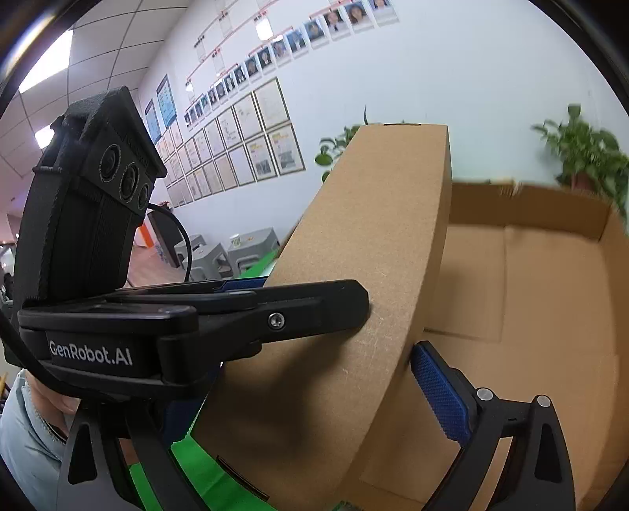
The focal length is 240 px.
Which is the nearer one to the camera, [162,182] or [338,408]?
[338,408]

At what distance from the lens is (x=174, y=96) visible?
176.5 centimetres

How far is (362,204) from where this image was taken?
13.5cm

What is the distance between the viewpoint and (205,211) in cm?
249.2

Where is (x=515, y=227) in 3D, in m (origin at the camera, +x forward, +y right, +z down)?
(0.229, 0.261, -0.059)

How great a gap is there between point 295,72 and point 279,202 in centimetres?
94.7

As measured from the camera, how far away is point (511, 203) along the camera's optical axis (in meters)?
0.238

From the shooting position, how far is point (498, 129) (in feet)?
2.156

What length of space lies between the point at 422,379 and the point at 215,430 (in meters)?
0.105

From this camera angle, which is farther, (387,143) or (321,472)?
(387,143)

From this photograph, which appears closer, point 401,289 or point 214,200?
point 401,289

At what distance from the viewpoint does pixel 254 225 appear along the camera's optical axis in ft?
6.737

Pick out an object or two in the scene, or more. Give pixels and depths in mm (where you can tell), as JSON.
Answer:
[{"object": "carton", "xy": [550, 275]}, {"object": "long box", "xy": [374, 236], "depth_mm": 123}]

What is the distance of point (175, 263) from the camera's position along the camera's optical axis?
3.112 m

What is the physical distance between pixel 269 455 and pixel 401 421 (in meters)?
0.137

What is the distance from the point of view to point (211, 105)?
156.3 centimetres

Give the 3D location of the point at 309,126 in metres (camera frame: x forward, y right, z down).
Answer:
(1.224, -0.034, -0.850)
